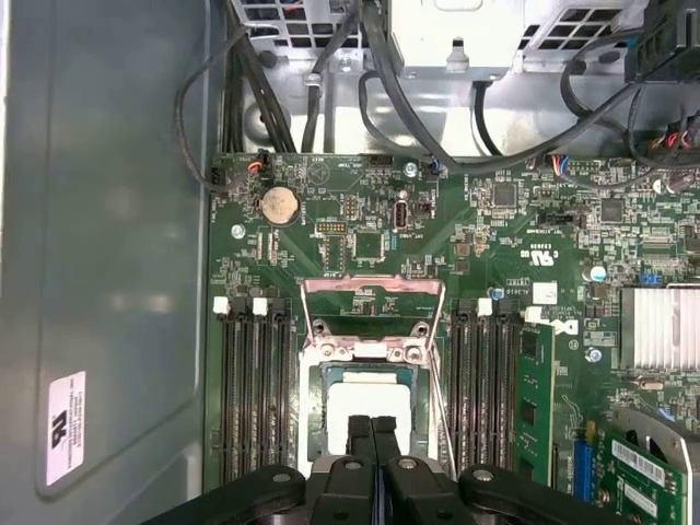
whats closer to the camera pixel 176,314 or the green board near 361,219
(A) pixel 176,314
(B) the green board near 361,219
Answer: (A) pixel 176,314
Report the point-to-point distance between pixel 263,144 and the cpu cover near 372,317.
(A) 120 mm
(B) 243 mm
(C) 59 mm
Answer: (A) 120 mm
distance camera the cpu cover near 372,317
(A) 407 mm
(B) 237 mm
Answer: (B) 237 mm
